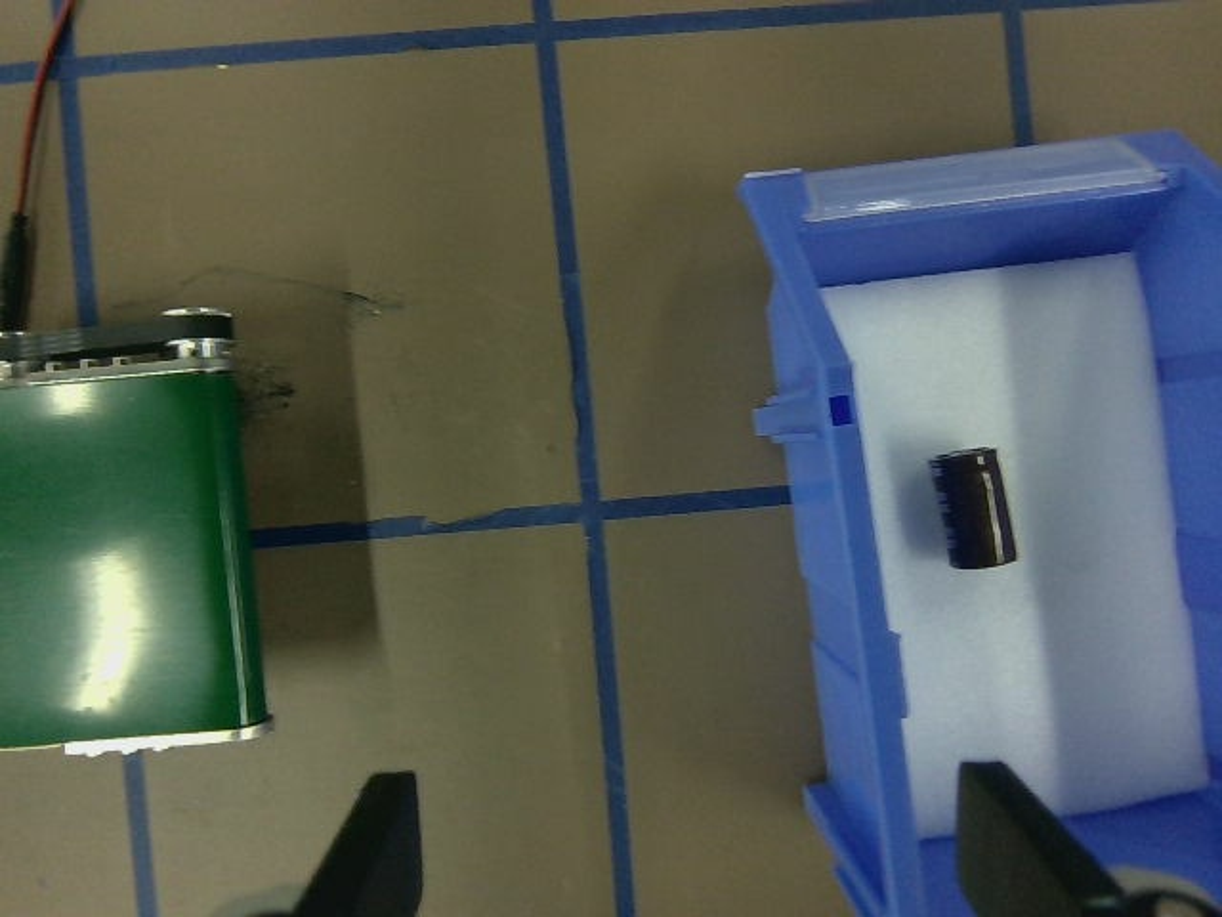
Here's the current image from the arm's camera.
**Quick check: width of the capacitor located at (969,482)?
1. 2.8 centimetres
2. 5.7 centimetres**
1. 2.8 centimetres

